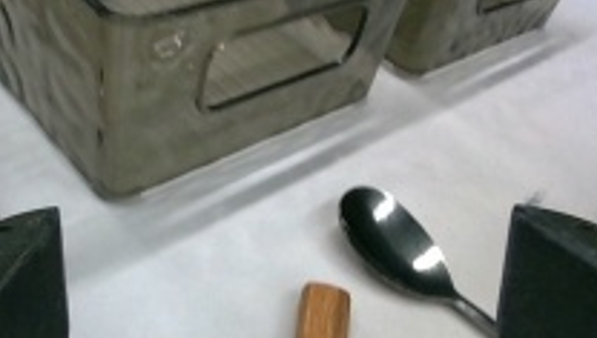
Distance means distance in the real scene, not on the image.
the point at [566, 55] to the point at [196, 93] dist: 28 cm
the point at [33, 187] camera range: 22 cm
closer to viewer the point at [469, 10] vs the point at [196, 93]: the point at [196, 93]
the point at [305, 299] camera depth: 20 cm
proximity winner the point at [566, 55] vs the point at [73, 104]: the point at [73, 104]
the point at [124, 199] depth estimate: 23 cm
